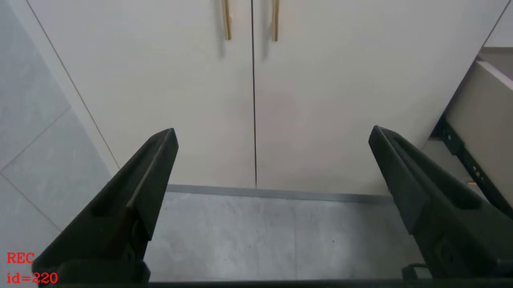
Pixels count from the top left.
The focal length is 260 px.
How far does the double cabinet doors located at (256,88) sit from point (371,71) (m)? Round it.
approximately 0.24 m
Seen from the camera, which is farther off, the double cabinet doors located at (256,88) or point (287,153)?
point (287,153)
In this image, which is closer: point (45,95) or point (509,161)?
point (509,161)
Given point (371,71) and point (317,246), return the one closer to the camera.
point (371,71)
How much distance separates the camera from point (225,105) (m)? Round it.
approximately 0.60 m
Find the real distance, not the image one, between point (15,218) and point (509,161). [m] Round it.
approximately 0.92 m
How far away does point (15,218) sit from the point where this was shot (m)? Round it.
approximately 0.50 m
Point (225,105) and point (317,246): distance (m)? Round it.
approximately 0.53 m
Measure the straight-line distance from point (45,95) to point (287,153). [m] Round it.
approximately 0.58 m
